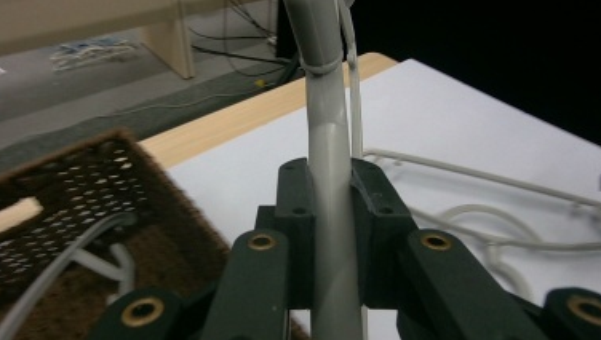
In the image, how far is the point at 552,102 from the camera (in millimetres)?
928

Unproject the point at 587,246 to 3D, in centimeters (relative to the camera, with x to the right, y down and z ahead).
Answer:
(33.4, 8.9, 40.3)

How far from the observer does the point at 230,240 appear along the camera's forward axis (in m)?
0.39

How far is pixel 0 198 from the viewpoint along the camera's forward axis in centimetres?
27.5

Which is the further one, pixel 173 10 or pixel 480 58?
pixel 173 10

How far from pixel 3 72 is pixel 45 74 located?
0.20 metres

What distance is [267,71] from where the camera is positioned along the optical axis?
192.2cm

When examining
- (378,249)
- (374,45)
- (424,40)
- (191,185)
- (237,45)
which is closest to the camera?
(378,249)

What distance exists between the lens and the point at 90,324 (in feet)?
1.01

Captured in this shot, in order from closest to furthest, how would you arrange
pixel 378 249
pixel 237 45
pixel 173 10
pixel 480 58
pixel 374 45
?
pixel 378 249
pixel 480 58
pixel 374 45
pixel 173 10
pixel 237 45

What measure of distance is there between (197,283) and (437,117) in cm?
46.2

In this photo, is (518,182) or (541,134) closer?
(518,182)

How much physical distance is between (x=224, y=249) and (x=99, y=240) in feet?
0.62

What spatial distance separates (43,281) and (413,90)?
60.5 centimetres

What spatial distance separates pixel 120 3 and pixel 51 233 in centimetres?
139.2

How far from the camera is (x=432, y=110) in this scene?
60.1 centimetres

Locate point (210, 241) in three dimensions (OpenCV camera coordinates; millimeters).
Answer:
(-67, 53, 257)

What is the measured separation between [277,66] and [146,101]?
2.396ft

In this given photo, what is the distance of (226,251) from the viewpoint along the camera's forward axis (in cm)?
24.3

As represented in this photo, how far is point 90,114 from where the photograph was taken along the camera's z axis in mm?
1541

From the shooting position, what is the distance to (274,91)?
64.2cm

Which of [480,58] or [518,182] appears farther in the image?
[480,58]

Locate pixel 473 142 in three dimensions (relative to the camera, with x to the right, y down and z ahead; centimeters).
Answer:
(27.5, -4.3, 54.7)
